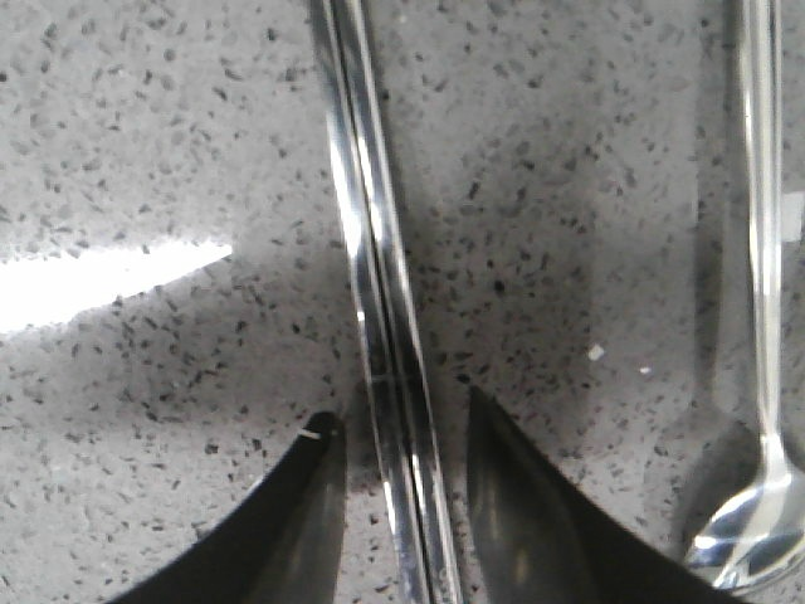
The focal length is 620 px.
what's the forward distance to the thin spoon handle at (761, 55) from the fingertips along the gripper's axis 3.1 centimeters
How far to the side of the end effector does the thin spoon handle at (761, 55) lie? right: 6.7 centimeters
